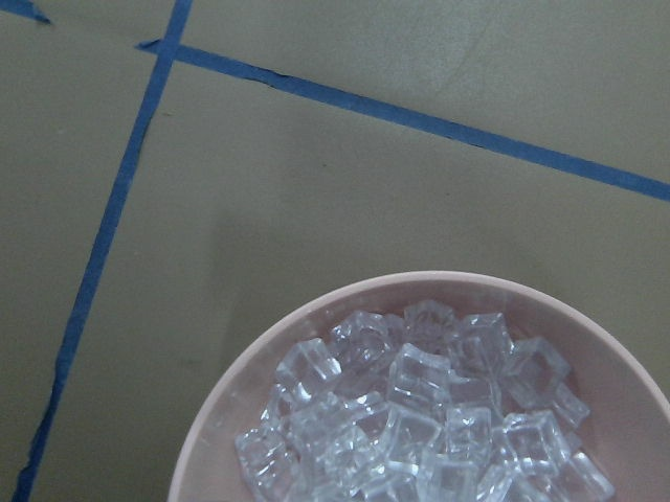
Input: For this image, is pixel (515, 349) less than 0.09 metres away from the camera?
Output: Nope
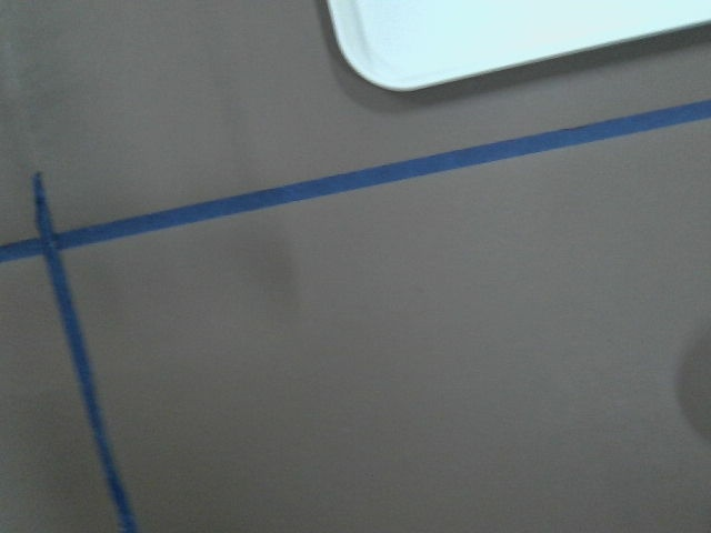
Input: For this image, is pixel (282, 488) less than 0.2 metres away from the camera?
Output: Nope
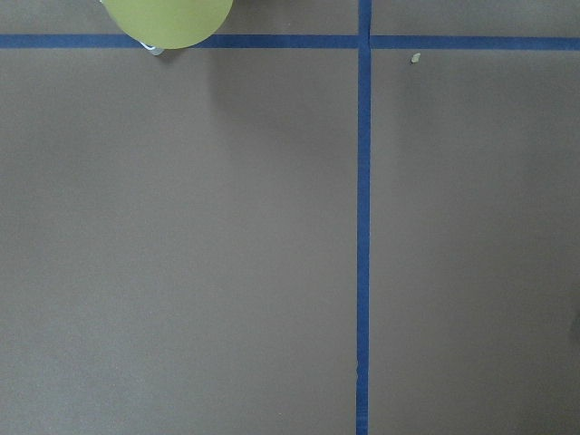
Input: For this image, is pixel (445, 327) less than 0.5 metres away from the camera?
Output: Yep
